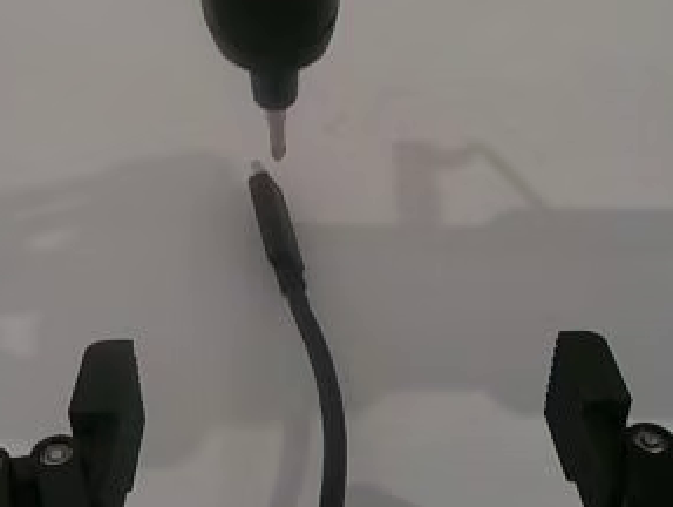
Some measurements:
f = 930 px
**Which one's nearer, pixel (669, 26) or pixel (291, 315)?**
Looks like pixel (291, 315).

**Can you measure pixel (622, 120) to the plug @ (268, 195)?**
My estimate is 11.9 cm.

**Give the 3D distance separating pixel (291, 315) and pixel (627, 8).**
Best guess: 18.4 cm.

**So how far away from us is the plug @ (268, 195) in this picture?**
That's 26.4 cm.

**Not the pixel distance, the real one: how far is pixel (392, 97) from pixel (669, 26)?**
~11.2 cm

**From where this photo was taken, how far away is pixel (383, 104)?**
29.3 cm.

